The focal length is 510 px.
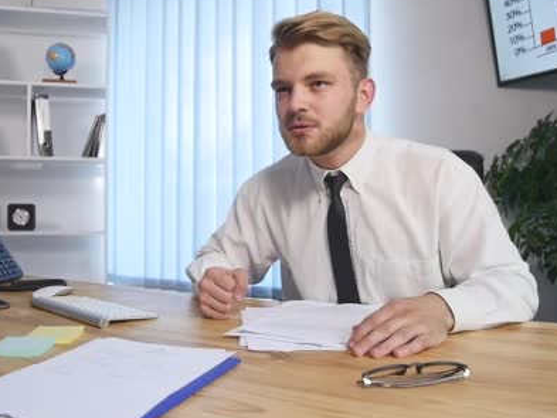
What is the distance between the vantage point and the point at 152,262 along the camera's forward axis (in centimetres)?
316

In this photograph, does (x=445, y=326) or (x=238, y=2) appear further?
(x=238, y=2)

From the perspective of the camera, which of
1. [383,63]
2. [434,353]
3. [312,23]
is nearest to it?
[434,353]

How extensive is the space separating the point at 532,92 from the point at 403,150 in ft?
4.35

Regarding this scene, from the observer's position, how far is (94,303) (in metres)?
0.94

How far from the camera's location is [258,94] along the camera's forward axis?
2781 mm

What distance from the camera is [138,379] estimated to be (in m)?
0.53

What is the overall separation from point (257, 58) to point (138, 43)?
927 millimetres

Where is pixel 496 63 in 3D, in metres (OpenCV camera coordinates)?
(0.95, -0.64, 2.31)

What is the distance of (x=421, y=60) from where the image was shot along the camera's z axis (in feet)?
8.35

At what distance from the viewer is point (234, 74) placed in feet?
9.32

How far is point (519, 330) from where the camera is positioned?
83 centimetres

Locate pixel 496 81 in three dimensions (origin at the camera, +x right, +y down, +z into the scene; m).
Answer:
(0.97, -0.57, 2.35)

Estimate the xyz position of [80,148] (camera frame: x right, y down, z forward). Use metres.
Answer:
(-1.19, -0.37, 2.97)

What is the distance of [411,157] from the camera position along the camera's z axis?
4.08 ft

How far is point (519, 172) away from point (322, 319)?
145 centimetres

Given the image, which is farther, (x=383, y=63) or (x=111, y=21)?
(x=111, y=21)

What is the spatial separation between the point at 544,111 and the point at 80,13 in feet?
7.80

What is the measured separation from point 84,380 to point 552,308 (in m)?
2.24

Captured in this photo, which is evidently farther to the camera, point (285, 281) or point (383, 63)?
point (383, 63)

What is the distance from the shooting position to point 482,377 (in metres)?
0.59

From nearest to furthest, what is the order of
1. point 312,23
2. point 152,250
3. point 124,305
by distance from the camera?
point 124,305 → point 312,23 → point 152,250

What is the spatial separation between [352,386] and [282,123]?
2.55ft
